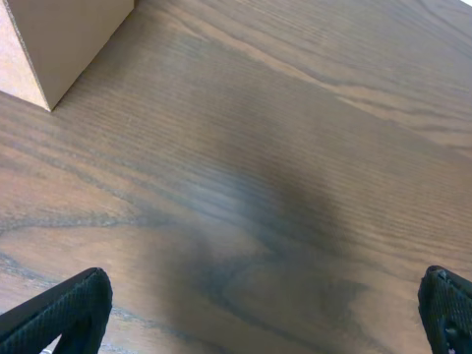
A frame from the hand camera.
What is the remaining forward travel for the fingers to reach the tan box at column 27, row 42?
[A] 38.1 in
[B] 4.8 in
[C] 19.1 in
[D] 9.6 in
[B]
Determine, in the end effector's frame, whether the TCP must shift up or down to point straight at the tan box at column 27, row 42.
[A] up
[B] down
[A]
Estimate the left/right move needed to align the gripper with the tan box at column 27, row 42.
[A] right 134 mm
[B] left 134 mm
[B]
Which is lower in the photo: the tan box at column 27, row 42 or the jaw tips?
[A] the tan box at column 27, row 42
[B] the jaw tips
[B]
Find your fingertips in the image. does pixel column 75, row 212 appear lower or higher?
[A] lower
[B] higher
[B]
